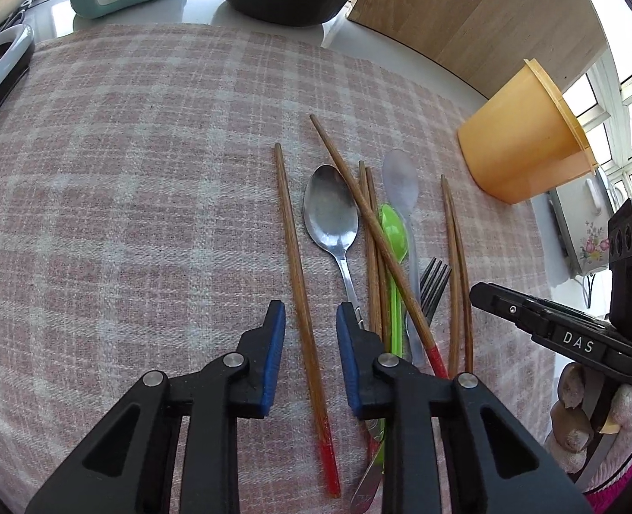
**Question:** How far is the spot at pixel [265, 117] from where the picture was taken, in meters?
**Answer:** 0.160 meters

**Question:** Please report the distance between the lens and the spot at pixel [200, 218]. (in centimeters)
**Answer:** 12.8 centimeters

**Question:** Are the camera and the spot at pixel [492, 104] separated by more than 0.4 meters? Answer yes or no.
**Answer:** no

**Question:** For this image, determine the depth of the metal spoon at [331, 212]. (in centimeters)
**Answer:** 15.3 centimeters

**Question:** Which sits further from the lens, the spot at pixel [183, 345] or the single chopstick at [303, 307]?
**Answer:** the single chopstick at [303, 307]

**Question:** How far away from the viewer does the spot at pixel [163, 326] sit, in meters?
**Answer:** 0.109 meters

